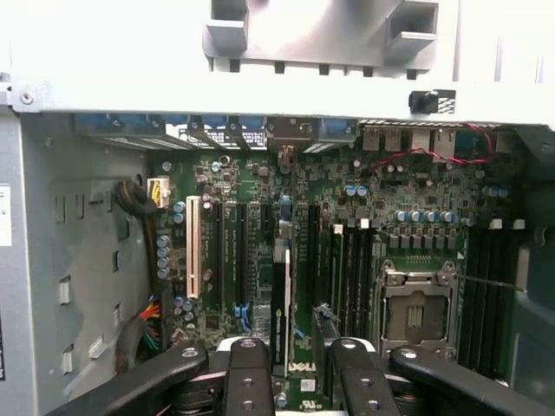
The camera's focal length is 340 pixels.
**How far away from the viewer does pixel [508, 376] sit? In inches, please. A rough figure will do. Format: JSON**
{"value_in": 12}

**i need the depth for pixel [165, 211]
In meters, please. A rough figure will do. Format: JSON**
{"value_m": 0.29}

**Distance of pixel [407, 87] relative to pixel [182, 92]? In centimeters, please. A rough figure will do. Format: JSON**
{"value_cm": 9}

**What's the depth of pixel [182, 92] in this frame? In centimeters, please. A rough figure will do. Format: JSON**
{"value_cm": 14}

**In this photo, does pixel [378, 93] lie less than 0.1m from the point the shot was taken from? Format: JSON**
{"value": false}

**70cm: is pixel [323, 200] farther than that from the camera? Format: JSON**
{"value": false}

